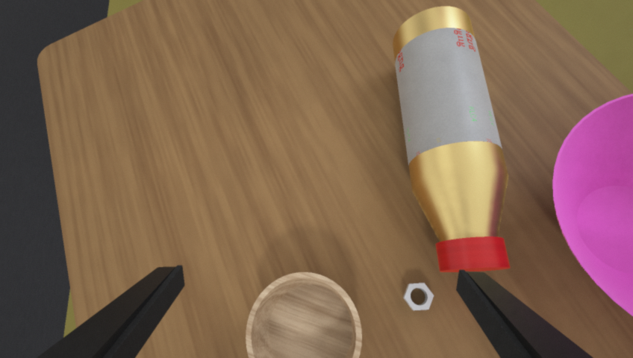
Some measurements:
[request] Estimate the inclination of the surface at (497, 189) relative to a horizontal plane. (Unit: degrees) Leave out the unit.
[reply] 42
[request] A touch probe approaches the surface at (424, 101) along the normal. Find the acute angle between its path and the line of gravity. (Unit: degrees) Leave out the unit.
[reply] 39
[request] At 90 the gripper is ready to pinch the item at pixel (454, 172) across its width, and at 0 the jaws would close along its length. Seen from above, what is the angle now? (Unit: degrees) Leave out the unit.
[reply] 88
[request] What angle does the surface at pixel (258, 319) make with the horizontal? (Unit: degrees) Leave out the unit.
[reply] 85
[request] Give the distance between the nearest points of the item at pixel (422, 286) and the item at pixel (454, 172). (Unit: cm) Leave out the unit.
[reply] 1.2
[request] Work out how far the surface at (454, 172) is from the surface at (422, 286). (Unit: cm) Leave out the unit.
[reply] 6.2
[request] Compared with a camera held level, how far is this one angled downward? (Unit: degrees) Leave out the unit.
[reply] 69
